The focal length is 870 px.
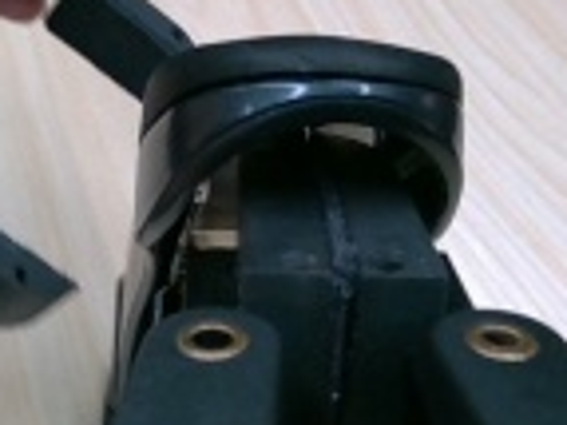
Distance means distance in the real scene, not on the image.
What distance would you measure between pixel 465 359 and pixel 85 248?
0.975 ft

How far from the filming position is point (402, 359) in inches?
3.13

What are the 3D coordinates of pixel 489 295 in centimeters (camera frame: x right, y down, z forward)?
(8.2, 3.3, 35.3)

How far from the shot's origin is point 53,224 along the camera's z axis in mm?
358

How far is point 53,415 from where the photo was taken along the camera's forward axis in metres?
0.31

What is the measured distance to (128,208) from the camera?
36.6cm

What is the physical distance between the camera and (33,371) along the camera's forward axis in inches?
12.45

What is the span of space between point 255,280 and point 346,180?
0.077ft

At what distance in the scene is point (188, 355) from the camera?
0.07 m

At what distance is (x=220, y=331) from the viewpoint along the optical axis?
0.07 m

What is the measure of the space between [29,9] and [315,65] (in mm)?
141

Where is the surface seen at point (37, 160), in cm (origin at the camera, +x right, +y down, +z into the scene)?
(-11.0, -2.3, 37.8)

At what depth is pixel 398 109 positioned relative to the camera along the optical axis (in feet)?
0.32

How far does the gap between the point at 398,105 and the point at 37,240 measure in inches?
11.10

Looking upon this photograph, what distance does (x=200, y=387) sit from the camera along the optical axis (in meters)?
0.07

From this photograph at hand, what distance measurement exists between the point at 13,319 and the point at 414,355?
0.12 metres

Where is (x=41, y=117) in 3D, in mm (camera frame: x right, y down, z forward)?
(-113, -44, 394)
